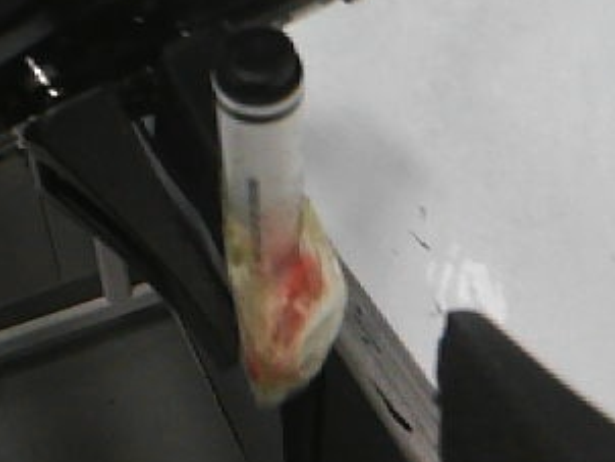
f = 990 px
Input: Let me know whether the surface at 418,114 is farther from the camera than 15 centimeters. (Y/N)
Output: Y.
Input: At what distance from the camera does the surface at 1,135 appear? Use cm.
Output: 24.4
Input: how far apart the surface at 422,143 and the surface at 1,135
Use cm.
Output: 16.5
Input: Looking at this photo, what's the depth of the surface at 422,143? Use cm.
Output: 35.9
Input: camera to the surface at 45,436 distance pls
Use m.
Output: 1.142
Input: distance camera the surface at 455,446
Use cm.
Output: 11.3
